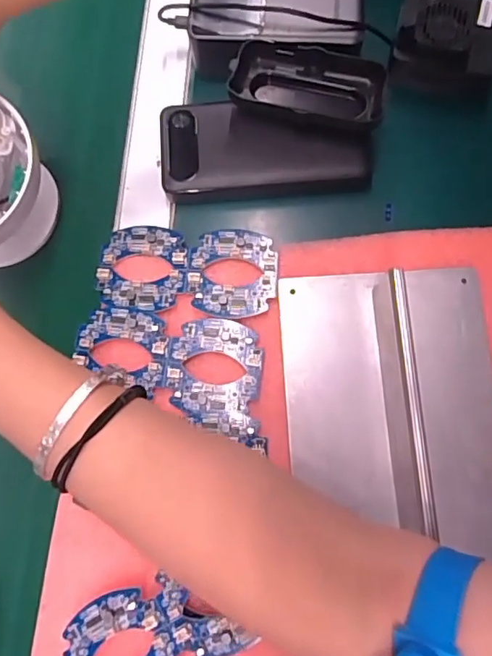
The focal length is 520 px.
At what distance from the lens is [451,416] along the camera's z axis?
13.62 inches

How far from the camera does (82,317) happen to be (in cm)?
44.7

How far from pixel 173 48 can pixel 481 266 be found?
310 mm

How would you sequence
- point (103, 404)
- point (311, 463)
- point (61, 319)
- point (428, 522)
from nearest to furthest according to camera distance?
point (103, 404), point (428, 522), point (311, 463), point (61, 319)

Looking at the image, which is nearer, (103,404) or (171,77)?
(103,404)

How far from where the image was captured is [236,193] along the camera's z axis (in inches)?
15.27

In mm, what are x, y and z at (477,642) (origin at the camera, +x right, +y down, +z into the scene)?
(81, 108, 186)

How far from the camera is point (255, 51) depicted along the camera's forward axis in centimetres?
37.2

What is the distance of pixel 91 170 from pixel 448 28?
0.303 meters

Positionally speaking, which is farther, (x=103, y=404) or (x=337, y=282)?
(x=337, y=282)

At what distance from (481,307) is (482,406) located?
6.9 cm

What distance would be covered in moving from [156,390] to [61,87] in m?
0.242

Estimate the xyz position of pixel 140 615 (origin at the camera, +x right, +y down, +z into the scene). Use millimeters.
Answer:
(-62, 170, 330)

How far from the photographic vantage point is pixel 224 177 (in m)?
0.379

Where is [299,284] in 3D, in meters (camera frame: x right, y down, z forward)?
(0.039, -0.033, 0.368)

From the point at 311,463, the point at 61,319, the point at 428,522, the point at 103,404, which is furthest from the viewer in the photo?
the point at 61,319

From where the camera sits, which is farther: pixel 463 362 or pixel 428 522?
pixel 463 362

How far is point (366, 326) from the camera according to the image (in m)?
0.361

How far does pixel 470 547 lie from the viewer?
0.335 meters

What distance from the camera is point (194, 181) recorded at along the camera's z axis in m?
0.377

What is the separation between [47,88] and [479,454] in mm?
404

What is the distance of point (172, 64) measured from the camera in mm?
447

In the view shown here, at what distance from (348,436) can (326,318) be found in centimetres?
8.0
